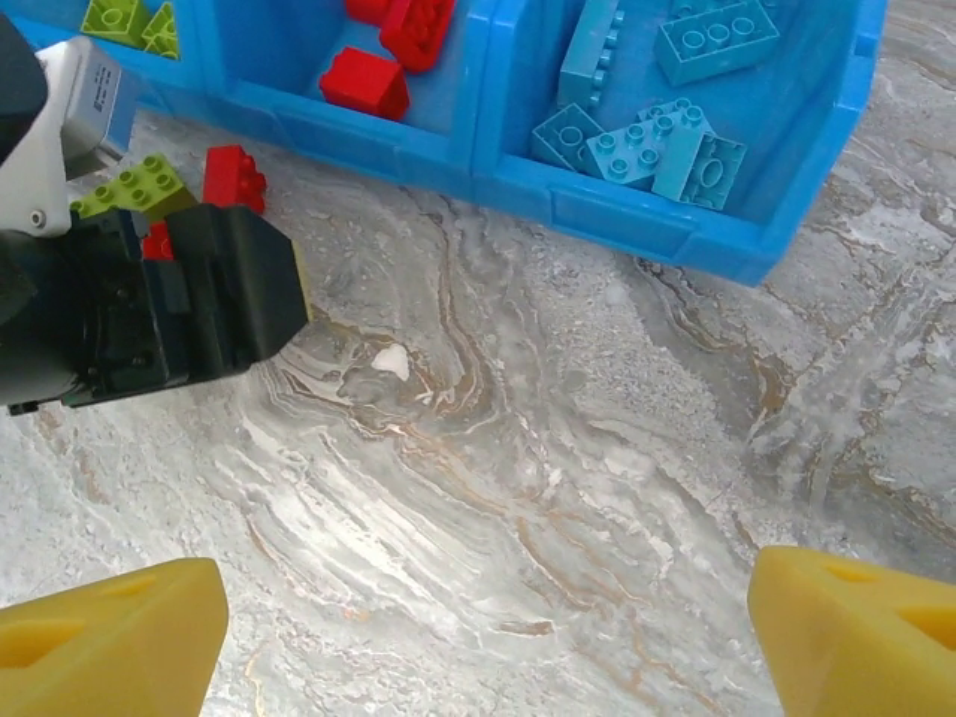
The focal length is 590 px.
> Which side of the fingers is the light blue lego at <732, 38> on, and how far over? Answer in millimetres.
right by 153 millimetres
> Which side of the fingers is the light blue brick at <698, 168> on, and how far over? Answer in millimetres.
right by 101 millimetres
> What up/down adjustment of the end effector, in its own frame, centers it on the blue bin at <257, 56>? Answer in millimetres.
up by 87 millimetres
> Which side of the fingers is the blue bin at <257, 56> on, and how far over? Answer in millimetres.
left by 124 millimetres
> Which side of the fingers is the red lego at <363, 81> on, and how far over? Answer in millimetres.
left by 67 millimetres
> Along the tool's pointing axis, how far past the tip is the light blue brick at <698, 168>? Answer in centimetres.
21.3 centimetres
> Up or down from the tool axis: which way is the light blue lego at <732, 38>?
up
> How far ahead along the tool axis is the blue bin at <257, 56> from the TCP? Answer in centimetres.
29.5 centimetres
